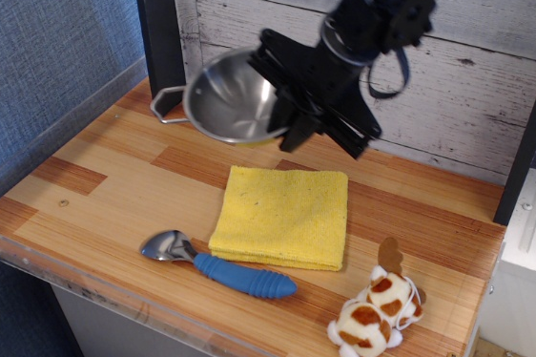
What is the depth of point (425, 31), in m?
0.335
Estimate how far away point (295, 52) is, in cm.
38.5
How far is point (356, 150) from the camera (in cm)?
39.7
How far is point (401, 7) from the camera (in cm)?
29.6
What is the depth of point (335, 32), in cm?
34.0
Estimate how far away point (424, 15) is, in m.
0.316
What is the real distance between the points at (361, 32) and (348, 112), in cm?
6.6
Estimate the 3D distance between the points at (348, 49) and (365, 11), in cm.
2.6
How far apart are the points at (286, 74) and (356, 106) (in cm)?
5.4
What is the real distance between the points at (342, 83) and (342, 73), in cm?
0.8
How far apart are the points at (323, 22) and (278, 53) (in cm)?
4.8
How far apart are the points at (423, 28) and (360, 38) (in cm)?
3.7
